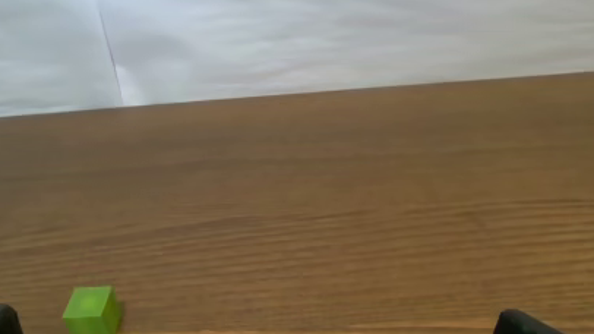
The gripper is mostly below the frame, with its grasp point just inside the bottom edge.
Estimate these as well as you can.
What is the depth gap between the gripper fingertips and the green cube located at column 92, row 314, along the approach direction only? 13.4cm
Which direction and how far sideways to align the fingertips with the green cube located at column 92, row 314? left: 11.4cm
